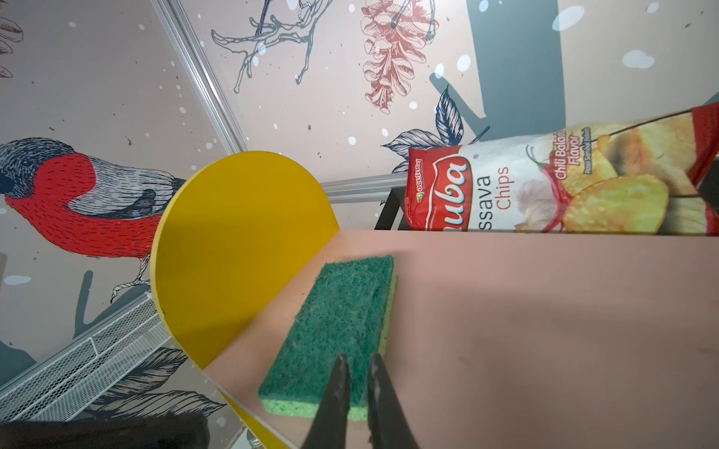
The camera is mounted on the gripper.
From the camera, how far is the surface at 103,376?
roughly 39.2 centimetres
How far is the surface at 63,319 from me, looking through this camera?
roughly 42.1 centimetres
Who's closer to the camera, the surface at 274,255 or the surface at 163,243?
the surface at 163,243
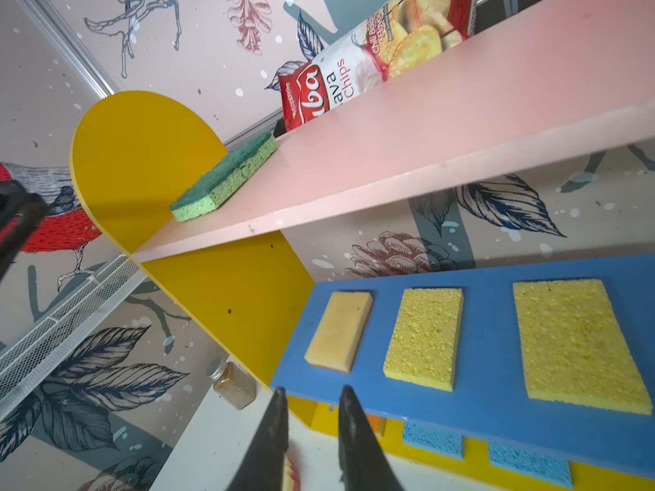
From the camera, how far is the surface at 599,385?
roughly 24.1 centimetres
How far is the surface at 29,456 from me, looking through this camera?
roughly 47.7 centimetres
Who's closer to the camera, the surface at 354,87 or the surface at 323,215?
the surface at 323,215
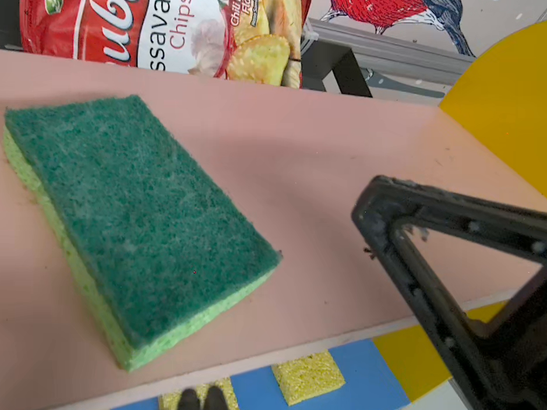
From the camera, how far is the surface at 245,311?
roughly 16.7 centimetres
How far is the surface at 22,375 from me, looking through this camera?
roughly 11.0 centimetres
Who's closer to the camera, the surface at 130,122 or the surface at 106,221?
the surface at 106,221
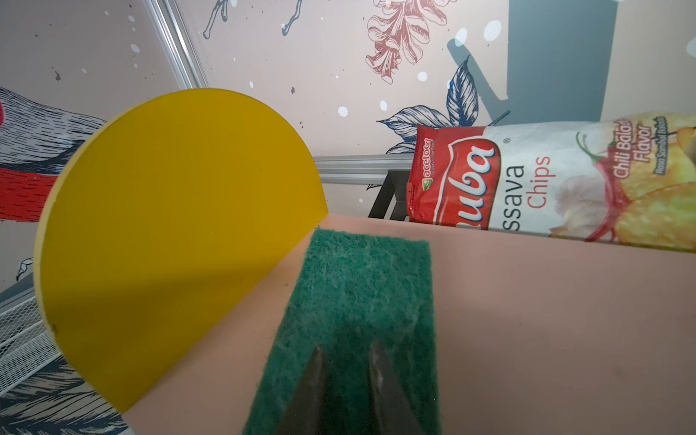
From the camera, how far is the surface at 74,65?
roughly 37.9 centimetres
How far is the surface at 268,286 from me, looking through this camera?
roughly 19.5 centimetres
Who's closer to the camera, the surface at 488,133 or the surface at 152,353?
the surface at 152,353
